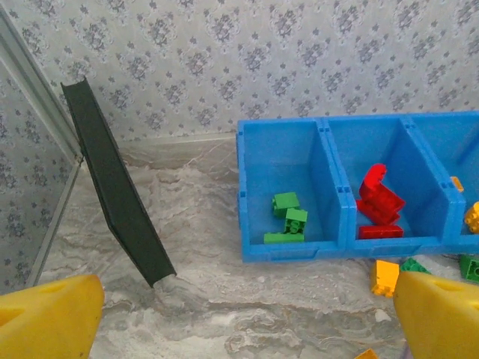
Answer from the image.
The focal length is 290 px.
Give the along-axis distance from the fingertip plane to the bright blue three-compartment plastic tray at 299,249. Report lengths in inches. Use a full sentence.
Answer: The axial distance from the jaws to the bright blue three-compartment plastic tray at 299,249 is 10.9in.
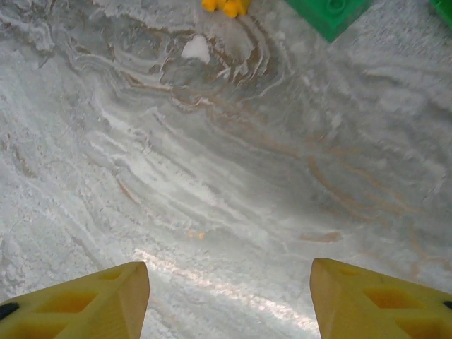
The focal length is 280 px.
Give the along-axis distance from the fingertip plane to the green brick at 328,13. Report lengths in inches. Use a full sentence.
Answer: The axial distance from the jaws to the green brick at 328,13 is 4.1in.
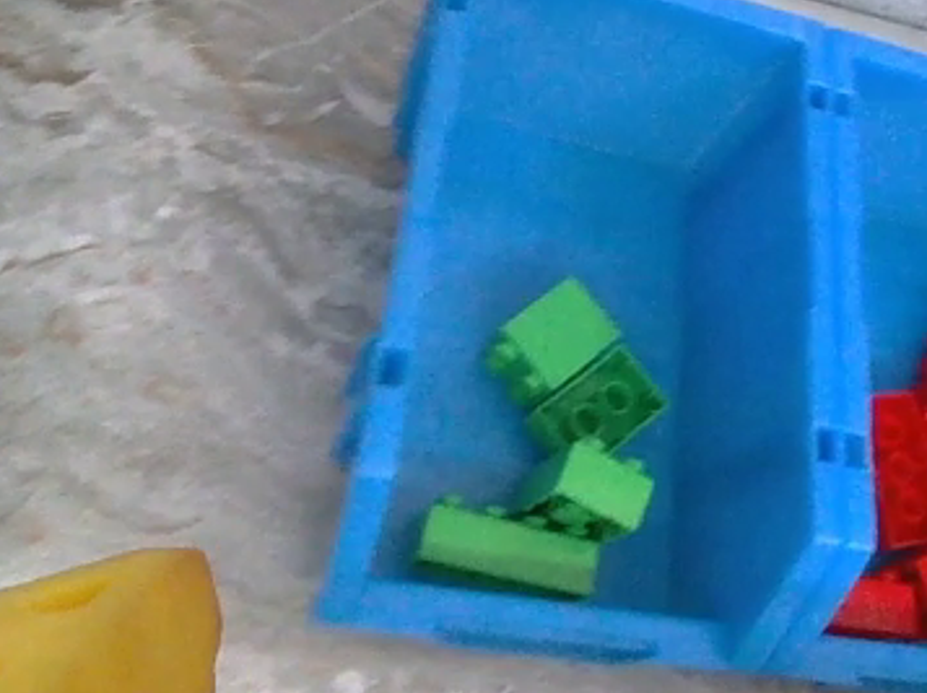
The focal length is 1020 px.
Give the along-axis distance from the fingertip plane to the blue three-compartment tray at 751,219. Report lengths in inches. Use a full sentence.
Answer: The axial distance from the jaws to the blue three-compartment tray at 751,219 is 11.9in.
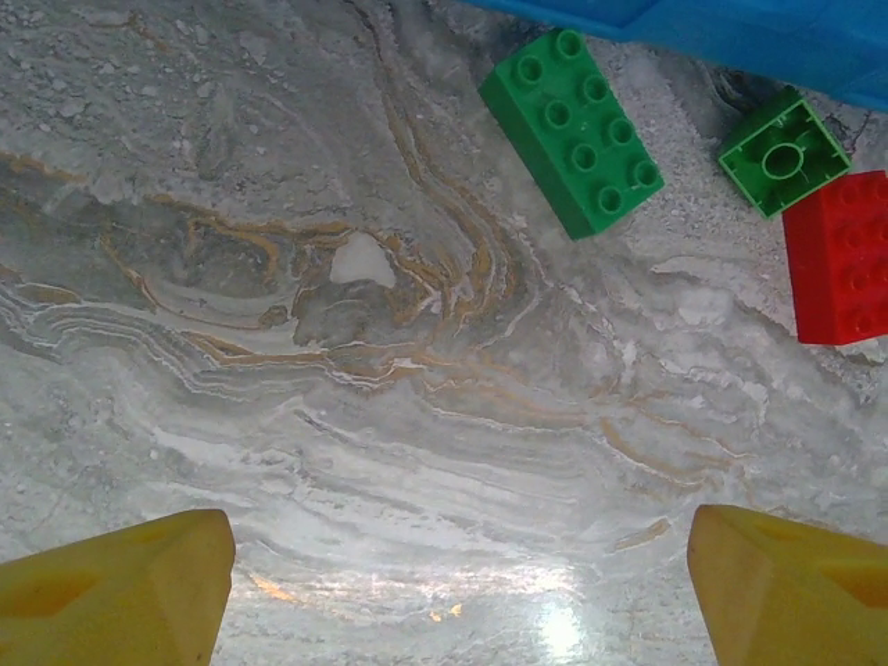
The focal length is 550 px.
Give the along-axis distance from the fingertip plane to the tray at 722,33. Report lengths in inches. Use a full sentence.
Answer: The axial distance from the jaws to the tray at 722,33 is 4.6in.
